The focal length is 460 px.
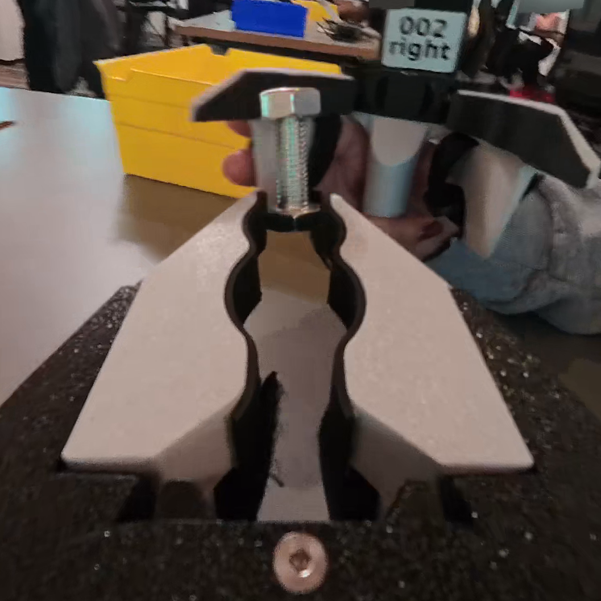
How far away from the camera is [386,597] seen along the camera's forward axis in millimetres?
52

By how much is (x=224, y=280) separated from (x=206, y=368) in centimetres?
2.4

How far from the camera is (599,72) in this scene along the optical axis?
2039mm

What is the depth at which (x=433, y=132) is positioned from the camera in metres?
0.223

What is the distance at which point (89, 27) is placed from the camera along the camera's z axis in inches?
69.15

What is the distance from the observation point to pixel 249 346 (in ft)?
0.273

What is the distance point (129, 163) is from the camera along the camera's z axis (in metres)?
0.425

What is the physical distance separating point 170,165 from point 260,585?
1.350 ft

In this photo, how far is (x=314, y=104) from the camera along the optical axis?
0.124 m

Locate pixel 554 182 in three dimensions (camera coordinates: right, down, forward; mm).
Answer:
(158, -77, 280)

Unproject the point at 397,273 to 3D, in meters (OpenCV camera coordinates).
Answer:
(0.021, -0.007, 0.100)

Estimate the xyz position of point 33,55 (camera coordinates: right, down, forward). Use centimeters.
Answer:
(-115.4, -107.1, 183.3)

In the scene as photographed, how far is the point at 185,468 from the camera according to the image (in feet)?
0.225

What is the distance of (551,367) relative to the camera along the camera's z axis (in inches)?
11.08
